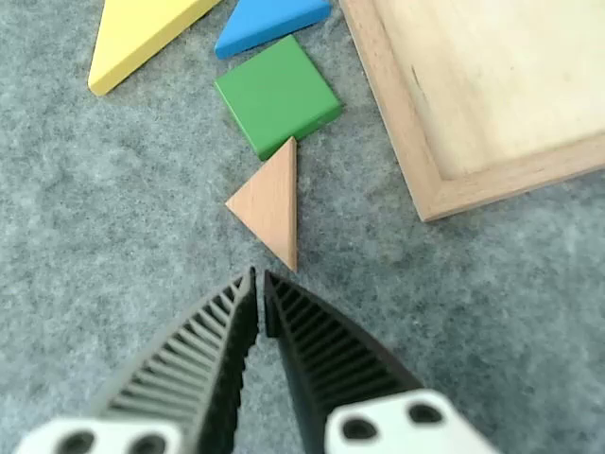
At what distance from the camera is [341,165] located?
157mm

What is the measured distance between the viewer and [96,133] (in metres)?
0.171

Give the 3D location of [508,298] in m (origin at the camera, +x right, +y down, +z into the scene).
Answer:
(0.068, 0.023, 0.141)

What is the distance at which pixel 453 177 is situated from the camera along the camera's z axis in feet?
0.495

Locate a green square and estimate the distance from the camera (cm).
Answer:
(277, 94), 15.7 cm

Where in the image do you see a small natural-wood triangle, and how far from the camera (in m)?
(273, 203), 0.147 m

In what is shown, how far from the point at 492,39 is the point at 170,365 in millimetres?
159

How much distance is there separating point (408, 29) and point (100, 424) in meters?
0.163

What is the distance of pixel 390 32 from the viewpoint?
167mm

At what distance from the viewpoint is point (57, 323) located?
0.155m

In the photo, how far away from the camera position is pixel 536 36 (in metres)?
0.161

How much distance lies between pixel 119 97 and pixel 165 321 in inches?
3.63

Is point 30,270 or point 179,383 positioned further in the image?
point 30,270

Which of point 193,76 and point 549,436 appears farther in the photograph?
point 193,76

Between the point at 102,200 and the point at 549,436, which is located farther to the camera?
the point at 102,200

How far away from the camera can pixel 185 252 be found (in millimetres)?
156

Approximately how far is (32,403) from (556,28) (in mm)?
234

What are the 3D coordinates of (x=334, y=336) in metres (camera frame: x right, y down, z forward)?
(0.008, 0.025, 0.098)

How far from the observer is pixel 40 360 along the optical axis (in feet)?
0.499
